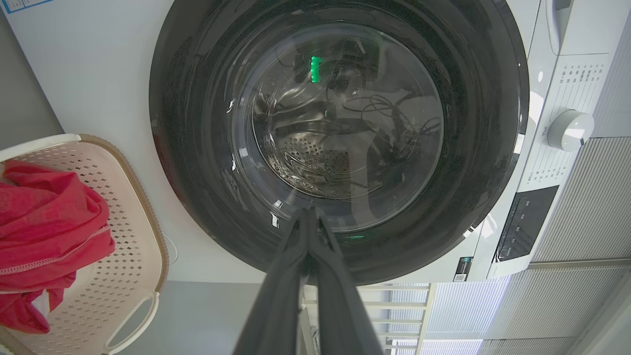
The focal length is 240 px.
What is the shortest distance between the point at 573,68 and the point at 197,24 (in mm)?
411

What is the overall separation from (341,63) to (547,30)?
21.8cm

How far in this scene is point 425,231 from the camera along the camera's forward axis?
341 mm

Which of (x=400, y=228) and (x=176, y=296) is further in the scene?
(x=176, y=296)

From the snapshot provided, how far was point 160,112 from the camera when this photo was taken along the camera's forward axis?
0.29 m

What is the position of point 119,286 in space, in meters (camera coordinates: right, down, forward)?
(-0.324, 0.190, 0.390)

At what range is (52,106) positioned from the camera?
34.4cm

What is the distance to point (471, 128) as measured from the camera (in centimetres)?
28.4

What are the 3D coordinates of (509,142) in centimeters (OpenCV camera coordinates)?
(22.5, -3.4, 27.1)

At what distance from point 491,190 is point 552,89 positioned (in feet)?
0.44

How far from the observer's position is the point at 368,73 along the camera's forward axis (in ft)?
1.00

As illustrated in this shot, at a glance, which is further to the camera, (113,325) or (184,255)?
(184,255)

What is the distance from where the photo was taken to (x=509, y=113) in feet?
0.85

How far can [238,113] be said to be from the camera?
1.078 feet

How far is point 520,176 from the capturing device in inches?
12.52

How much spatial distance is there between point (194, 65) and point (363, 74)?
0.654 feet

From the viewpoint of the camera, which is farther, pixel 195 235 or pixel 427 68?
pixel 195 235
